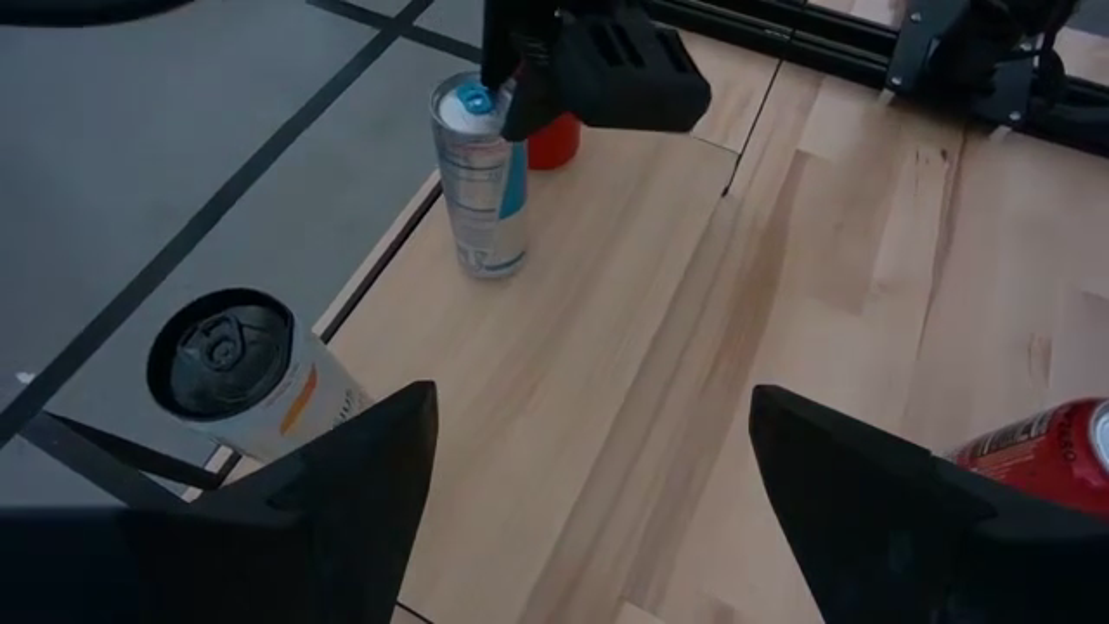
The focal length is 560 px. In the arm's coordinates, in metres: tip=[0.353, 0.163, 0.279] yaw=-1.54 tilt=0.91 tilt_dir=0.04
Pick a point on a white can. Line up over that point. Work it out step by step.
White can: pixel (248, 378)
Where the gripper would land: (582, 591)
Offset right in the image ~ -0.125 m
Offset up in the image ~ 0.048 m
Image right, in the arm's axes = (cos(yaw), sin(yaw)) = (cos(-1.54), sin(-1.54)) = (0.031, -1.000)
Image up, in the arm's axes = (-sin(yaw), cos(yaw)) = (1.000, 0.031)
Move = offset right * image right + offset up * image up = -0.125 * (0.031, -1.000) + 0.048 * (1.000, 0.031) = (0.044, 0.126) m
Target = tip + move = (0.353, 0.163) + (0.044, 0.126) = (0.397, 0.289) m
Distance to move = sqrt(0.044**2 + 0.126**2) = 0.133 m
Already lined up (within 0.02 m)? 0.133 >= 0.02, so no
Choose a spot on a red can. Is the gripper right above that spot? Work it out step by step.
Red can: pixel (1045, 456)
Where the gripper would land: (582, 591)
Offset right in the image ~ 0.244 m
Offset up in the image ~ 0.052 m
Image right, in the arm's axes = (cos(yaw), sin(yaw)) = (cos(-1.54), sin(-1.54)) = (0.031, -1.000)
Image up, in the arm's axes = (-sin(yaw), cos(yaw)) = (1.000, 0.031)
Move = offset right * image right + offset up * image up = 0.244 * (0.031, -1.000) + 0.052 * (1.000, 0.031) = (0.060, -0.242) m
Target = tip + move = (0.353, 0.163) + (0.060, -0.242) = (0.413, -0.079) m
Distance to move = sqrt(0.060**2 + (-0.242)**2) = 0.249 m
Lined up (within 0.02 m)? 0.249 >= 0.02, so no
